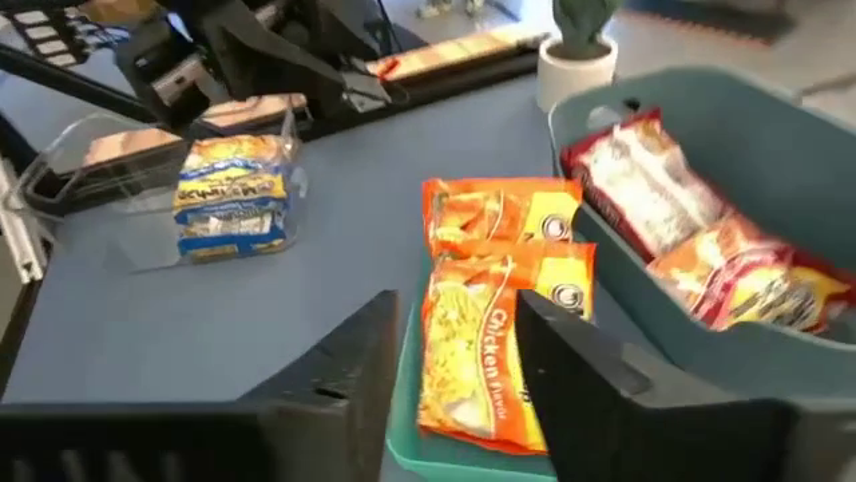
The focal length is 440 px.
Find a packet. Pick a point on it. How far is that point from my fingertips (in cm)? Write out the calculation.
Where the fingertips would meet: at (466, 313), depth ≈ 10.9 cm
Packet: at (476, 409), depth ≈ 28.4 cm
Forward = object depth - fingertip depth = 28.4 - 10.9 = 17.5 cm
Right of the fingertips ≈ 2.4 cm
Down from the fingertips ≈ 9.3 cm
Straight-line distance = √(forward² + right² + down²) = √(17.5² + 2.4² + 9.3²) = 20.0 cm
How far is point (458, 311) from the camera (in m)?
0.31
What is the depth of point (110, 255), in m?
0.48
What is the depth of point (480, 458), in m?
0.30
